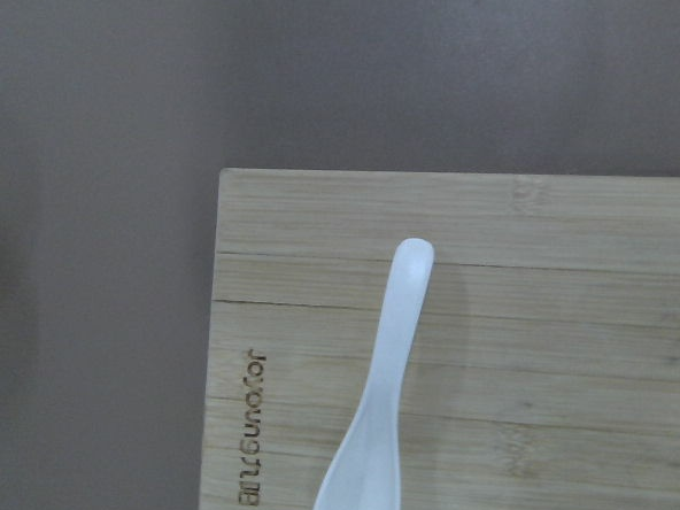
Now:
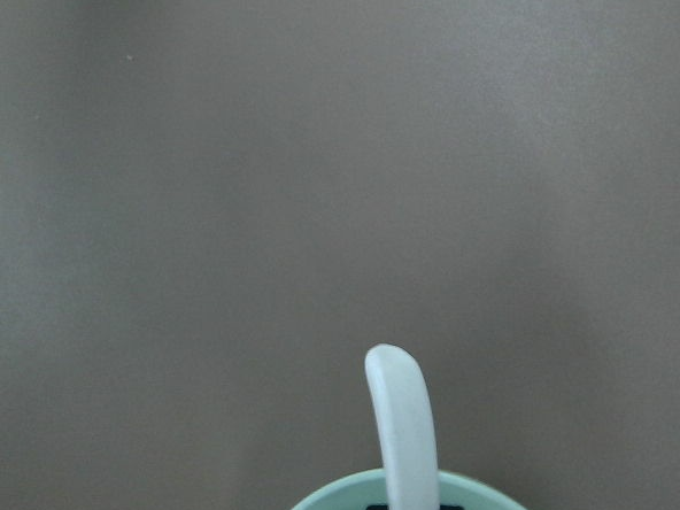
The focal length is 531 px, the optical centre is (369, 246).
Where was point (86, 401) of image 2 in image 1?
out of view
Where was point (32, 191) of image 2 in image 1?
out of view
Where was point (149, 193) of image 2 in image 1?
out of view
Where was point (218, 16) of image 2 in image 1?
out of view
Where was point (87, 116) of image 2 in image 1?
out of view
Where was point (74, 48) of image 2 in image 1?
out of view
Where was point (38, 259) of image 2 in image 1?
out of view
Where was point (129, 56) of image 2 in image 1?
out of view
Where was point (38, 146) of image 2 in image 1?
out of view
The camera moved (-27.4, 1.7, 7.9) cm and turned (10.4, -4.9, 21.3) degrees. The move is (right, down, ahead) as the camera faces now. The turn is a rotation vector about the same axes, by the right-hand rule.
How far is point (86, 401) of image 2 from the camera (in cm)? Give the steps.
Match in image 1: out of view, so can't triangulate
Estimated depth ≈ 28.6 cm
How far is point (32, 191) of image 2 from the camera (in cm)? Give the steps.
Match in image 1: out of view, so can't triangulate
Estimated depth ≈ 32.0 cm
